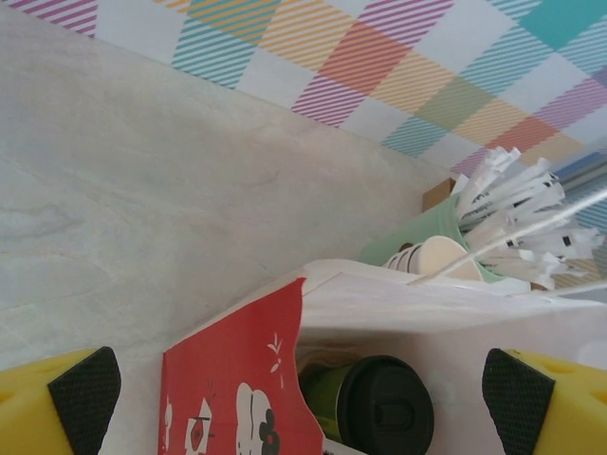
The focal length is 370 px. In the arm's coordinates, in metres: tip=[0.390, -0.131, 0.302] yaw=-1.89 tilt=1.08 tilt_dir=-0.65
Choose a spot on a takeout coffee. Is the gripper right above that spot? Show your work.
Takeout coffee: pixel (365, 410)
Where the gripper would land: (122, 423)
Error right in the image ≈ 0.145 m
Error up in the image ≈ 0.006 m
Image right, in the arm's axes = (cos(yaw), sin(yaw)) = (cos(-1.89), sin(-1.89)) = (-0.314, -0.949)
Image up, in the arm's axes = (-sin(yaw), cos(yaw)) = (0.949, -0.314)
Move = error right × image right + error up × image up = 0.145 × (-0.314, -0.949) + 0.006 × (0.949, -0.314) = (-0.040, -0.139) m
Goal = tip + move = (0.390, -0.131) + (-0.040, -0.139) = (0.350, -0.270) m
Length of the move = √((-0.040)² + (-0.139)²) = 0.145 m
Lined up (within 0.02 m)? 0.145 ≥ 0.02, so no
